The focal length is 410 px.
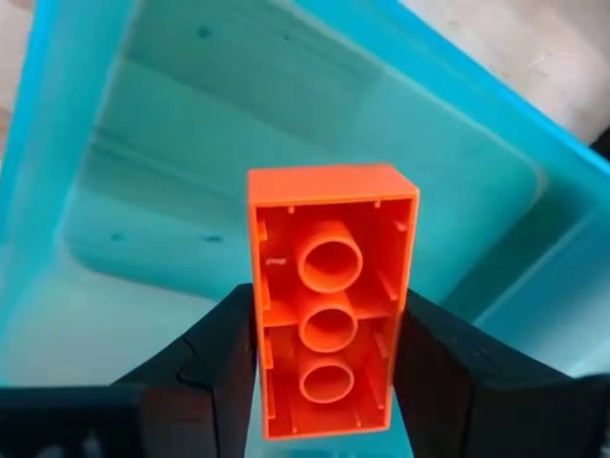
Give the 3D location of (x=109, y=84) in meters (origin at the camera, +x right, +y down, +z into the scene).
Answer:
(-0.054, -0.040, 0.111)

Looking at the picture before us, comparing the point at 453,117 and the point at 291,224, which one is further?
the point at 453,117

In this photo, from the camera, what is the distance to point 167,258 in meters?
0.15

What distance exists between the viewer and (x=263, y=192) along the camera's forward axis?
0.275 feet

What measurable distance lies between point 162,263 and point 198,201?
0.101ft

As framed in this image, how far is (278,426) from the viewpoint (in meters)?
0.10

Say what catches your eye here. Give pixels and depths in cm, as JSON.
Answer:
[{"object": "small red-orange studded plastic brick", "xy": [329, 299], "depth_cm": 8.9}]

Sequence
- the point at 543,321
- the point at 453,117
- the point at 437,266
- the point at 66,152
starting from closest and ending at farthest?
the point at 66,152 → the point at 453,117 → the point at 543,321 → the point at 437,266

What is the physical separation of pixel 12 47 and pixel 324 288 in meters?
0.10

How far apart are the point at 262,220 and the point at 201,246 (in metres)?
0.07

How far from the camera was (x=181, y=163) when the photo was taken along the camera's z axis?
5.16 inches

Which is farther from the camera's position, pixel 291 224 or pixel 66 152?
pixel 66 152

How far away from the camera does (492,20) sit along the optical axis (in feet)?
0.43

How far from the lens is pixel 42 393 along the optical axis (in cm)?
3.4

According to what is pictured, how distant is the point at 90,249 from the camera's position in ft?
0.46

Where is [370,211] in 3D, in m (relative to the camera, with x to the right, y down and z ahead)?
(0.014, -0.004, 0.089)

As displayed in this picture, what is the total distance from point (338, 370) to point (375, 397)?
1.2 cm

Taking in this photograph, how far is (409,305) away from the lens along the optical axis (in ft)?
0.29
